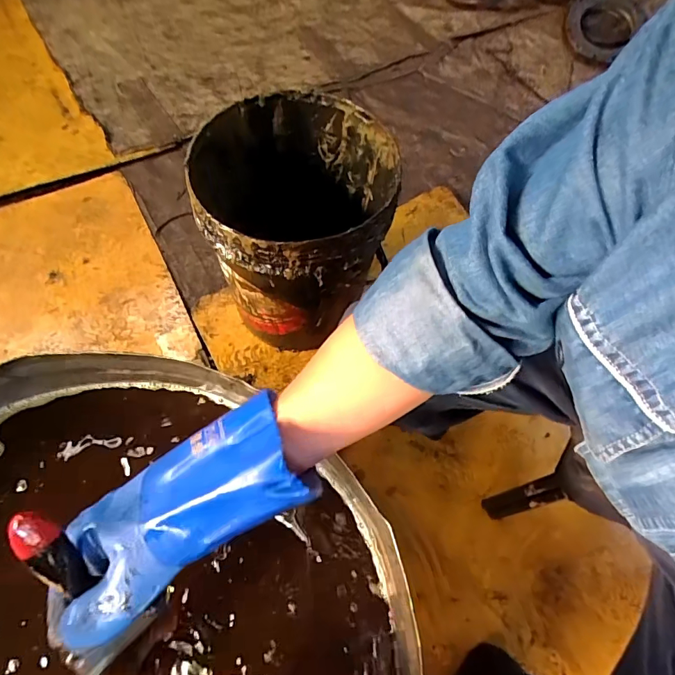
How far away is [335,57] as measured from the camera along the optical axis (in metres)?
1.036

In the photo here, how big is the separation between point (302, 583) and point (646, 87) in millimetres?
437

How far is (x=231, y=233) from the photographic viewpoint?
1.763ft

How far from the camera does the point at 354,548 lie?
43.1cm

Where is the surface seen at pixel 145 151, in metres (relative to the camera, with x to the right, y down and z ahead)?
(-0.424, -0.412, 0.959)

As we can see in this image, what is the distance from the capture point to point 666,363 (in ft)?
0.735

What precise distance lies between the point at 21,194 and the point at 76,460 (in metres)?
0.769

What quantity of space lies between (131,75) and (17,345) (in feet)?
2.359

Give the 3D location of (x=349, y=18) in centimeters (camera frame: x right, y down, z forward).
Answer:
(2.8, -78.5, 107.7)

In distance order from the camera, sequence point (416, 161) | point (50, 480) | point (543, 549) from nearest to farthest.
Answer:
point (50, 480), point (543, 549), point (416, 161)

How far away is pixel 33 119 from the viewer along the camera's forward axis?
1066 mm

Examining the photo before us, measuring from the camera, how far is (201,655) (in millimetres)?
383

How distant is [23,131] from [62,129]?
101mm

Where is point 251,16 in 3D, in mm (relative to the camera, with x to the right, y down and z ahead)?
(-205, -760, 1031)

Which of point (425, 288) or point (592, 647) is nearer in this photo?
point (425, 288)

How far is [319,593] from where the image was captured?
16.22 inches

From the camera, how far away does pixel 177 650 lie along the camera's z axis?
38.5cm

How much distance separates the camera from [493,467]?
2.563 ft

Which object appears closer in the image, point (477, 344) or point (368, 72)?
point (477, 344)

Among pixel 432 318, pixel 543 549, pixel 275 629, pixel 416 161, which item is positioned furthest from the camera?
pixel 416 161

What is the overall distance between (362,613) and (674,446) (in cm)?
29.8

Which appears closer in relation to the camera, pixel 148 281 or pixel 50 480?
pixel 50 480

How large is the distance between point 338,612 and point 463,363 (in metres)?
0.271
